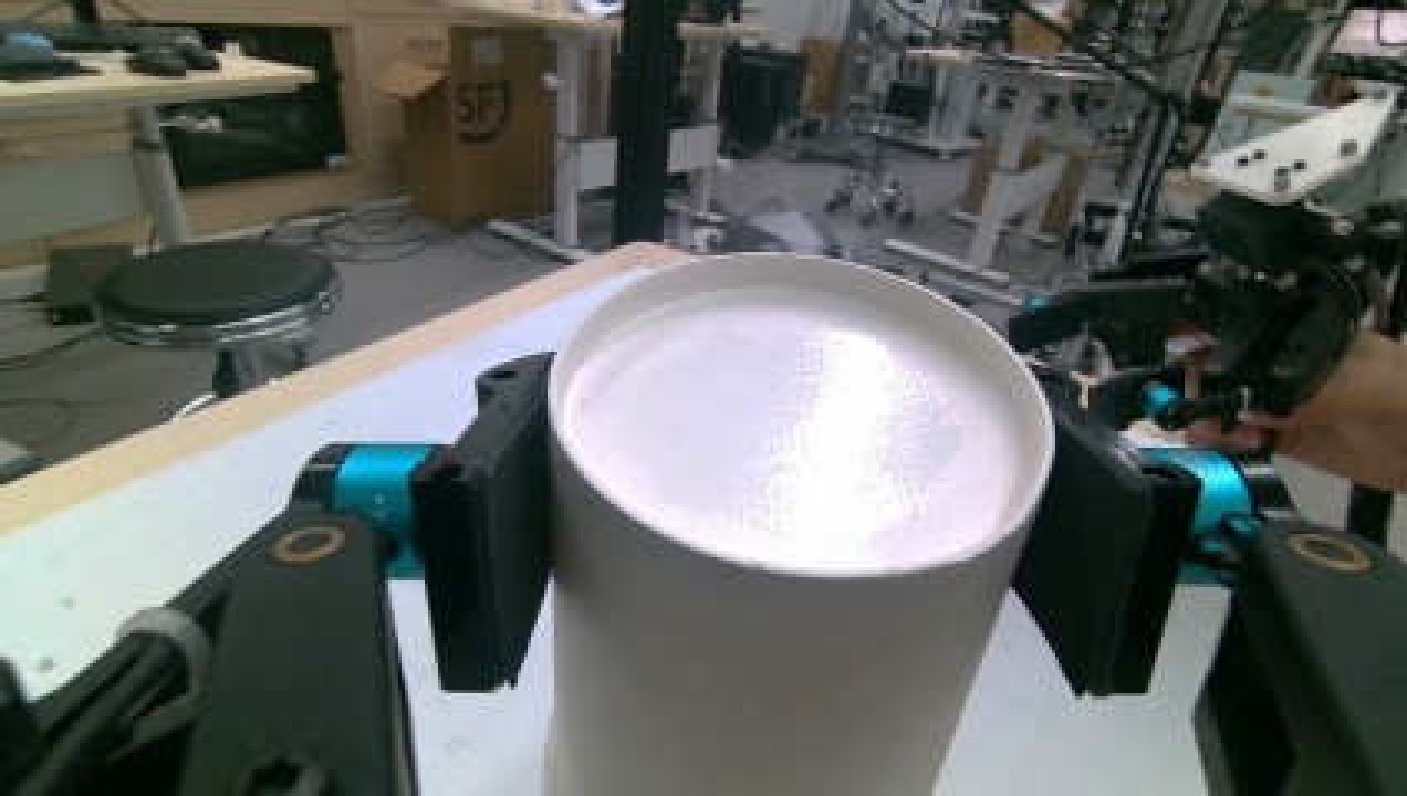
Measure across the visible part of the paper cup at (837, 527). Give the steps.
True size ≈ 5.0 cm
Opposite edges: (556, 523), (1024, 531)
Size in the image = sqrt((1024 - 556)^2 + (531 - 523)^2) = 468 px
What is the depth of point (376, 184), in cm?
269.8
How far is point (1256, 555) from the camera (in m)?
0.066
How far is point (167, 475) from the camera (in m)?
0.372
